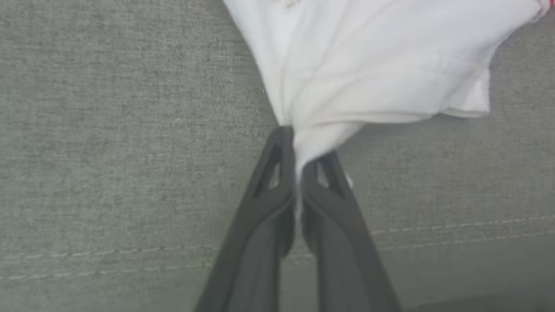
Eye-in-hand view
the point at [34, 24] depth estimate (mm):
131
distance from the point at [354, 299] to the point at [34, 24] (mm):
132
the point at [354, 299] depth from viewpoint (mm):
63
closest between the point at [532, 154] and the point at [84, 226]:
point at [84, 226]
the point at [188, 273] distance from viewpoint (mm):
147
